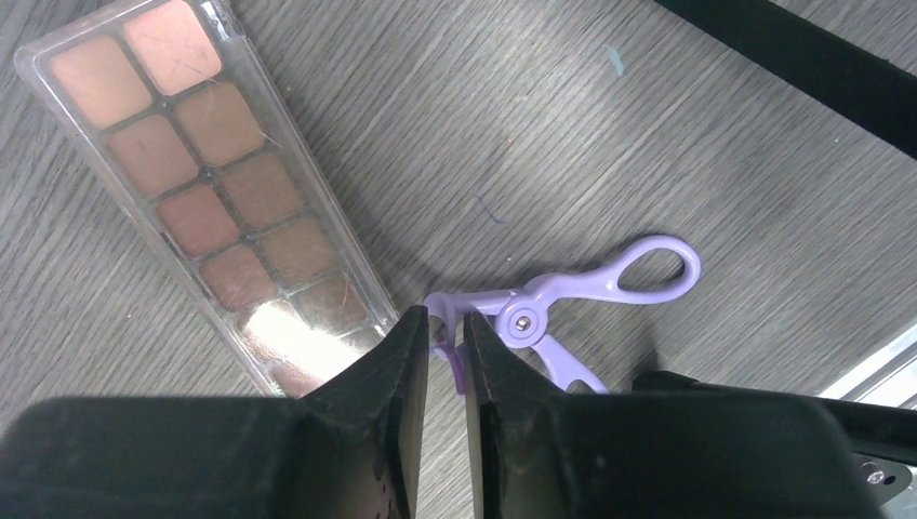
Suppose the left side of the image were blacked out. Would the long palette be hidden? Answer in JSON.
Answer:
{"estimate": "yes"}
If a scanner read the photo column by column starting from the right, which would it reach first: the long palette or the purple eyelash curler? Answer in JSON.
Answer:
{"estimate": "the purple eyelash curler"}
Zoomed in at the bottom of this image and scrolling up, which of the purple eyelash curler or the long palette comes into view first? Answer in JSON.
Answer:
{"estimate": "the purple eyelash curler"}
